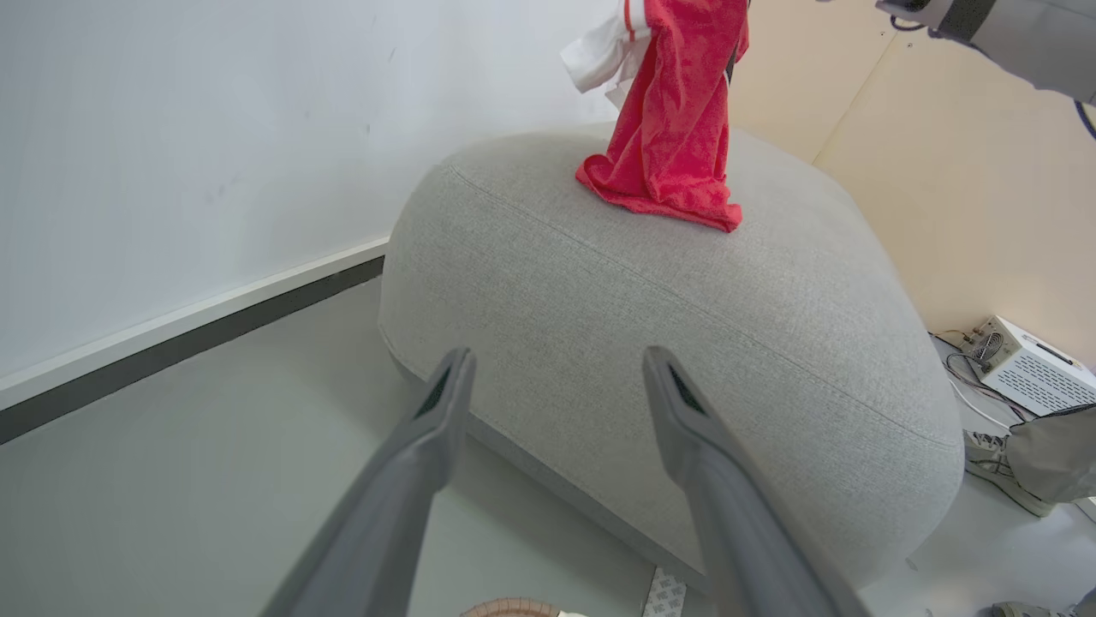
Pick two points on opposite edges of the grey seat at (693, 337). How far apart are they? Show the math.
Actual size ≈ 51.9 cm
Edge pixels: (441, 162), (946, 513)
Size in pixels = √((946 - 441)² + (513 - 162)²) = 615 px
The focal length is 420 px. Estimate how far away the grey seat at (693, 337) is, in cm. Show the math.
Depth = focal length × actual size / size in pixels = 420 × 51.9 / 615 = 35.4 cm
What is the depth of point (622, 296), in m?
0.34
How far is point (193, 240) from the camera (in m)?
0.44
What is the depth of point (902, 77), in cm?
110.0
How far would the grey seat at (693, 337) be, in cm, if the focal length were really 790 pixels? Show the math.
Depth = focal length × actual size / size in pixels = 790 × 51.9 / 615 = 66.7 cm
